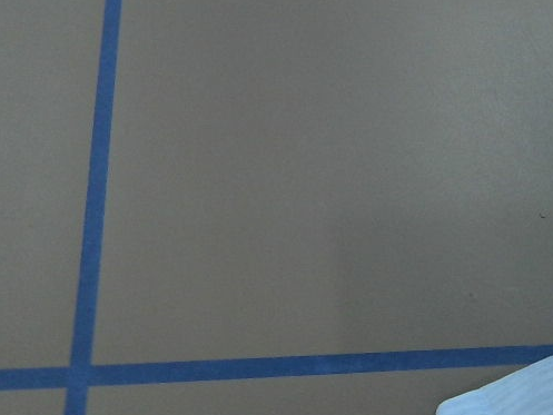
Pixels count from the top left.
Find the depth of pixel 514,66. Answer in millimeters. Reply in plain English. The depth is 343 mm.
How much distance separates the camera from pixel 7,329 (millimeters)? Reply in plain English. I'd say 258 mm.
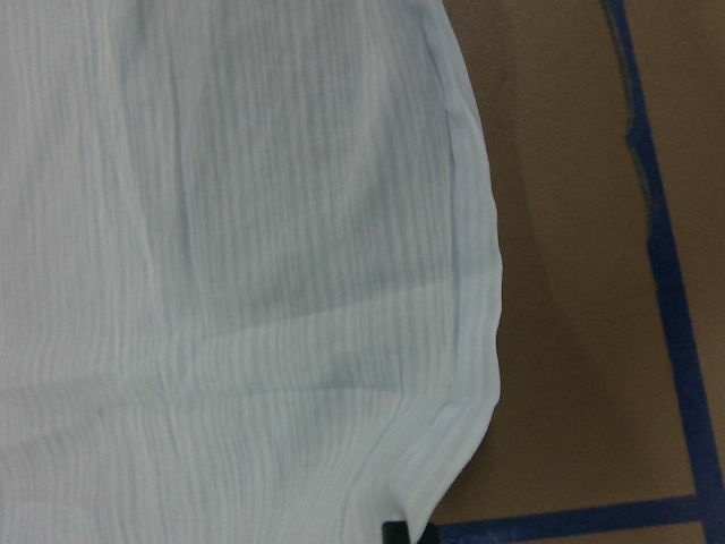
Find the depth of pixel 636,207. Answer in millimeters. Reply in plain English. The depth is 197 mm.
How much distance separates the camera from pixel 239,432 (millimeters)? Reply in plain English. I'd say 222 mm.
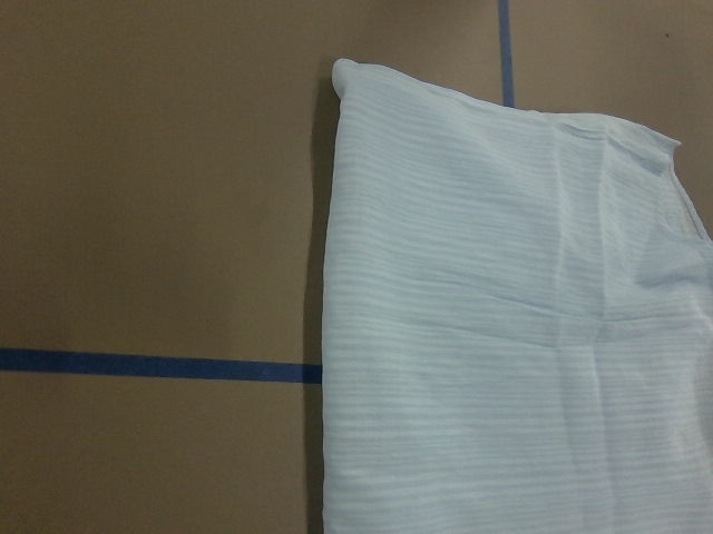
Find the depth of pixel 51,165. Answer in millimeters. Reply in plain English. The depth is 251 mm.
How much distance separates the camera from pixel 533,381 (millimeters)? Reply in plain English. I'd say 322 mm.
